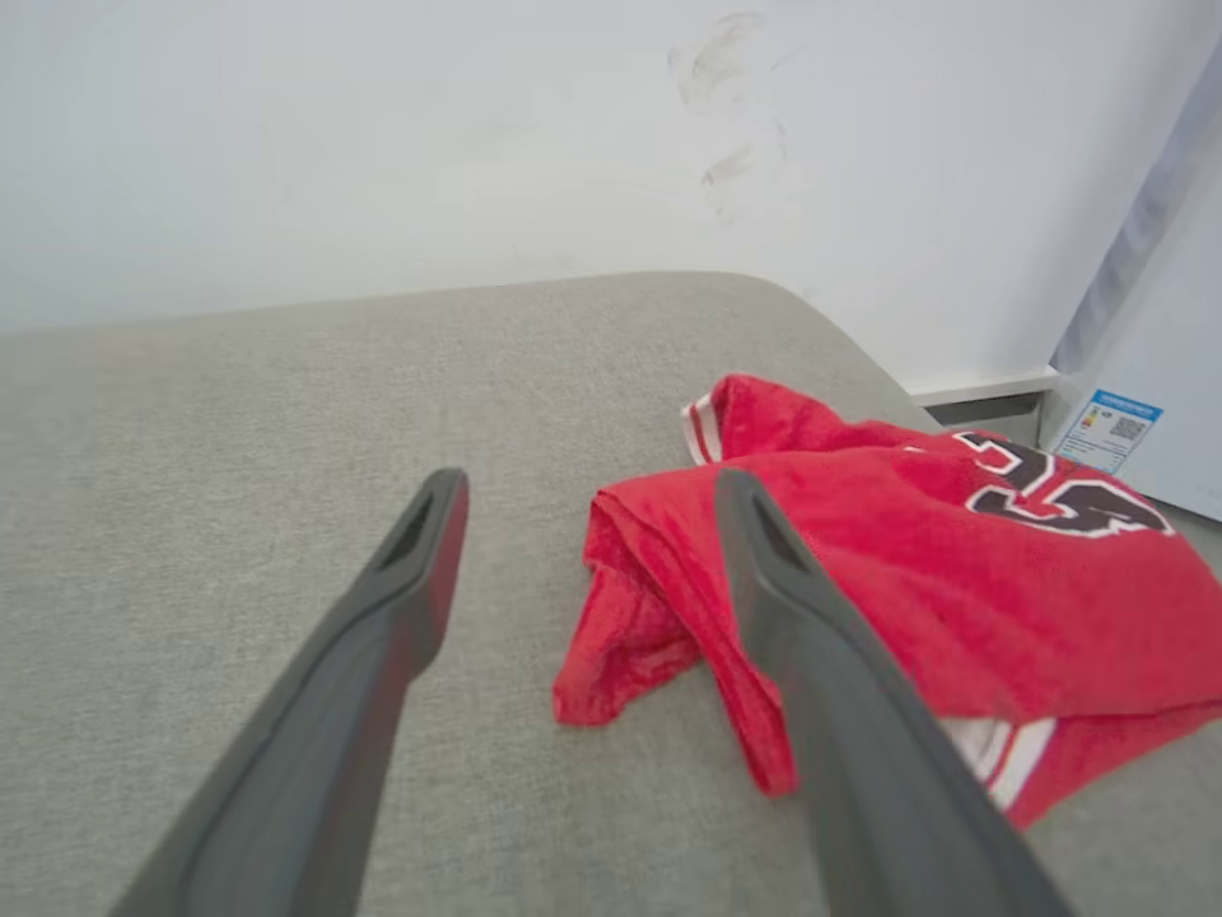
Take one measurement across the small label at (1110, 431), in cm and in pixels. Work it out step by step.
Real size ≈ 8.0 cm
Edge pixels: (1082, 410), (1133, 449)
Size in the image = sqrt((1133 - 1082)^2 + (449 - 410)^2) = 64 px
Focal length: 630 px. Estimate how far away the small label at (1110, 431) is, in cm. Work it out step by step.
Distance from the camera = focal length * real size / size in the image = 630 * 8.0 / 64 = 78.8 cm
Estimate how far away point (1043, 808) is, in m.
0.184
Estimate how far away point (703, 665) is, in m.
0.212
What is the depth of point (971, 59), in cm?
55.9
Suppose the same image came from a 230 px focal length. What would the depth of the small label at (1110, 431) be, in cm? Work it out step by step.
Distance from the camera = focal length * real size / size in the image = 230 * 8.0 / 64 = 28.8 cm
